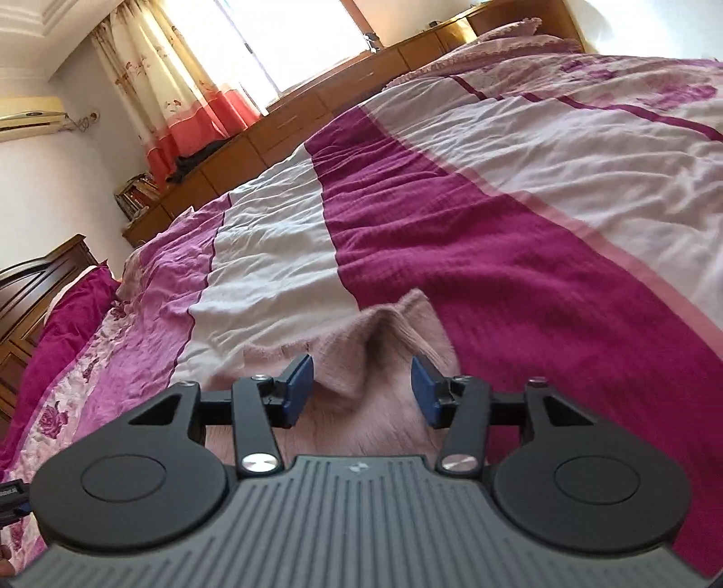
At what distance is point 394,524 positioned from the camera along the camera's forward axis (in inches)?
1.64

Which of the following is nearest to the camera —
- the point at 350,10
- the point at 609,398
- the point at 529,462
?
the point at 529,462

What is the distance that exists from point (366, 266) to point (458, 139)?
0.289 m

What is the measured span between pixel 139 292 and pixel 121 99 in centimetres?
206.6

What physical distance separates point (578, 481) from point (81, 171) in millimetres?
2979

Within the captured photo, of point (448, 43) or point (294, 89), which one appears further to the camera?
point (294, 89)

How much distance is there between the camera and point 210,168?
204.4cm

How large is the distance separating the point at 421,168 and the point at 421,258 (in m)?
0.249

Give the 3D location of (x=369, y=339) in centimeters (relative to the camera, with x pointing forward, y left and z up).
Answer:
(19.8, -0.6, -3.3)

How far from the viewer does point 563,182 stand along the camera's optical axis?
0.253m

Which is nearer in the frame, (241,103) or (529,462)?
(529,462)

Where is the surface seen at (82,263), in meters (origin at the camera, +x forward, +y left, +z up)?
(1.521, 1.680, 0.117)

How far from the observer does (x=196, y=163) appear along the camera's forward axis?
2.052m

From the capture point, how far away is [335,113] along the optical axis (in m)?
2.030

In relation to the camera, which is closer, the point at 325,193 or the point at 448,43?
the point at 325,193

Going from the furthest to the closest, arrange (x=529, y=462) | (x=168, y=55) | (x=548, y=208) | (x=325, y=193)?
1. (x=168, y=55)
2. (x=325, y=193)
3. (x=548, y=208)
4. (x=529, y=462)

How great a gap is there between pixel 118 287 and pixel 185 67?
1.816 metres

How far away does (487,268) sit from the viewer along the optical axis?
0.230m

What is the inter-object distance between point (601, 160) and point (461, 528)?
12.92 inches

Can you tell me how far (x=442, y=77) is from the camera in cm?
70.7

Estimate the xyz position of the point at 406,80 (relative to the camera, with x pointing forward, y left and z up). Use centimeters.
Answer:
(77.4, -12.3, 53.4)

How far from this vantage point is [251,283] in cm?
49.8

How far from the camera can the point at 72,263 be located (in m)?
1.440
